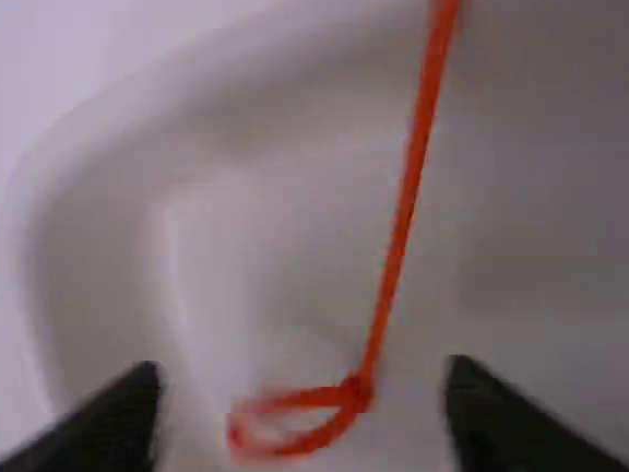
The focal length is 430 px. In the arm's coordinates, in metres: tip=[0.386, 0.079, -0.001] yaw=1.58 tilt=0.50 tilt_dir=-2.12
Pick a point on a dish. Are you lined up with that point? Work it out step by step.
Dish: pixel (92, 199)
Spot straight below the gripper: (355, 322)
Error right in the picture: about -0.071 m
Error up in the picture: about 0.037 m
Picture right, in the arm's axes = (cos(yaw), sin(yaw)) = (cos(1.58), sin(1.58)) = (-0.009, 1.000)
Picture up, in the arm's axes = (-sin(yaw), cos(yaw)) = (-1.000, -0.009)
Move = error right * picture right + error up * picture up = -0.071 * (-0.009, 1.000) + 0.037 * (-1.000, -0.009) = (-0.036, -0.071) m
Target = tip + move = (0.386, 0.079) + (-0.036, -0.071) = (0.350, 0.008) m
Distance to move = sqrt((-0.036)^2 + (-0.071)^2) = 0.080 m
Lined up (within 0.02 m)? 0.080 >= 0.02, so no
